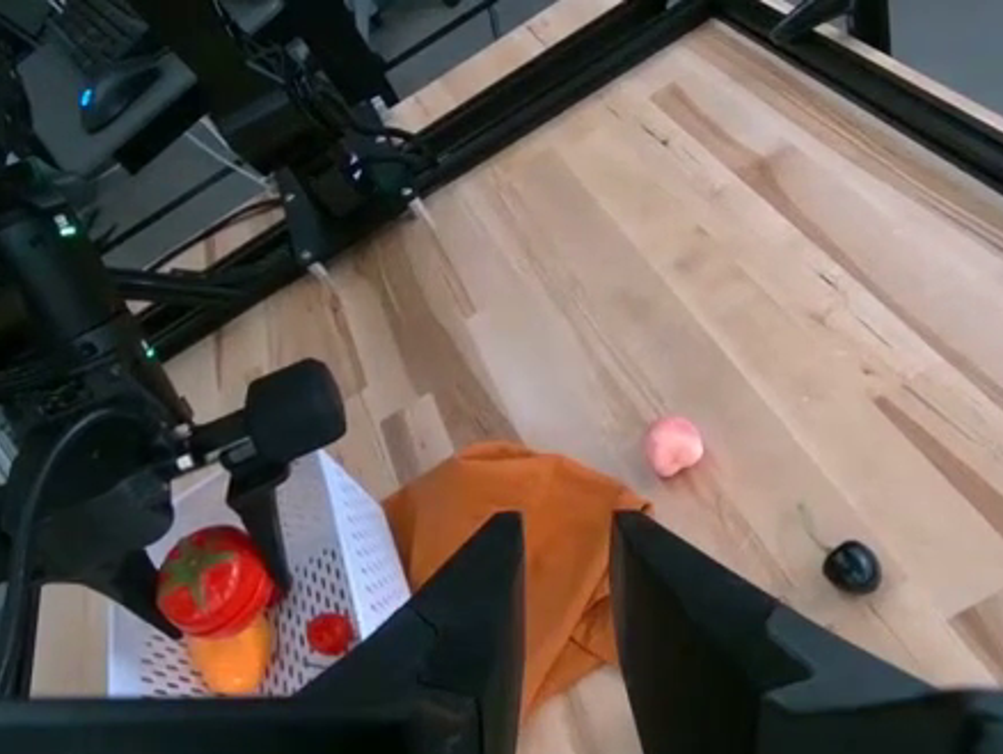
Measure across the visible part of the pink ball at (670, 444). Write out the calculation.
True span ≈ 3.1 cm
Endpoints: (646, 457), (698, 431)
Span in pixels = √((698 − 646)² + (457 − 431)²) = 58 px
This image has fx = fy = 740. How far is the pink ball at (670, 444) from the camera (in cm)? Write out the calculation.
Depth = focal length × true span ÷ span in pixels = 740 × 3.1 ÷ 58 = 39.6 cm
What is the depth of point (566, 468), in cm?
42.0
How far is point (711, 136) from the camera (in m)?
0.57
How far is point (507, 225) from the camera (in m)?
0.61
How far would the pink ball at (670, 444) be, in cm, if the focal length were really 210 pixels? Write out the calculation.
Depth = focal length × true span ÷ span in pixels = 210 × 3.1 ÷ 58 = 11.2 cm
